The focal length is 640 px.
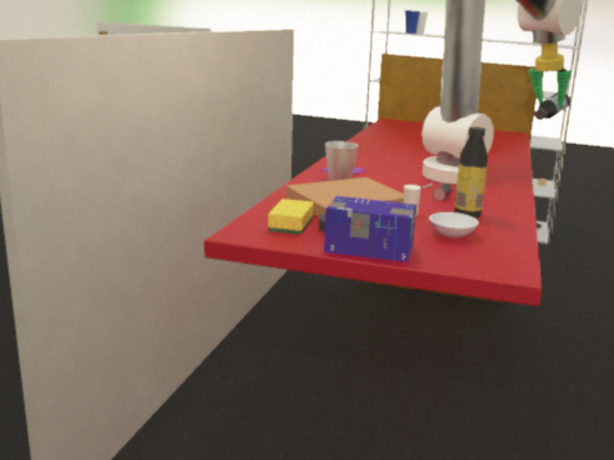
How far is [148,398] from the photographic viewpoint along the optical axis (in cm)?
157.1

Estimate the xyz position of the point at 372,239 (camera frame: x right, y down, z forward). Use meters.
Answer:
(0.095, 0.014, 0.929)

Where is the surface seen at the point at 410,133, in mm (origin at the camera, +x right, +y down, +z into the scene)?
(315, -296, 1911)

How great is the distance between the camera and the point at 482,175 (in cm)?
110.8

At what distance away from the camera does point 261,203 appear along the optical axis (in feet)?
3.872

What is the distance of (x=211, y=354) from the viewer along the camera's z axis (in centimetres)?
186.9

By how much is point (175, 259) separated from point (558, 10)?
109.7cm

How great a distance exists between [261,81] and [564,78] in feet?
2.933

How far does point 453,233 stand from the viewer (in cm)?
101.1

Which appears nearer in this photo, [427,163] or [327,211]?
[327,211]

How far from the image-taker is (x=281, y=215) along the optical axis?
1.022 m

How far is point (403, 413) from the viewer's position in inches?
63.11

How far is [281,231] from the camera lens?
3.382 ft

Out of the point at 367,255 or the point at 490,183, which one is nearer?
the point at 367,255

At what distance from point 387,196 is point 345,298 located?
1108 mm

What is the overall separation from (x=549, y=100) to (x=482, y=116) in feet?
1.294
